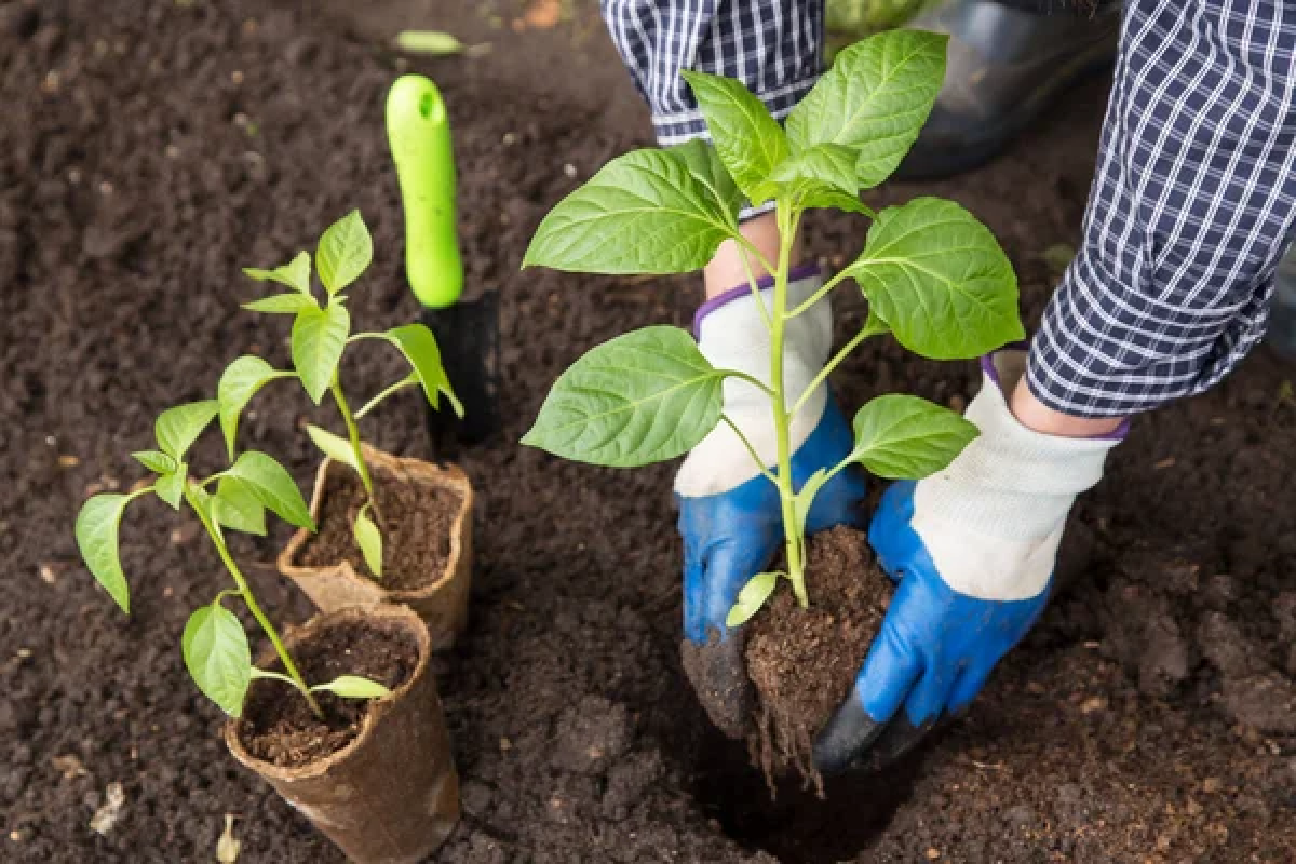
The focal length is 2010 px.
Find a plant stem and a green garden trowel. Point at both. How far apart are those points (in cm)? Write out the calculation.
Plant stem: pixel (783, 409), depth: about 88.1 cm
Green garden trowel: pixel (443, 258), depth: about 105.4 cm
Difference across the image: about 18.5 cm
Depth difference = 105.4 - 88.1 = 17.3 cm
Total distance = sqrt(difference across the image^2 + depth difference^2) = sqrt(18.5^2 + 17.3^2) = 25.3 cm
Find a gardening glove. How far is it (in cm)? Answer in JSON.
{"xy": [744, 493], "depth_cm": 100.7}
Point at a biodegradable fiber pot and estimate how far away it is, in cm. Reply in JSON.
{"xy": [368, 590], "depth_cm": 98.8}
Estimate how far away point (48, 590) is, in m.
1.108
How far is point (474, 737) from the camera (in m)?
1.027
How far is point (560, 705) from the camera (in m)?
1.032
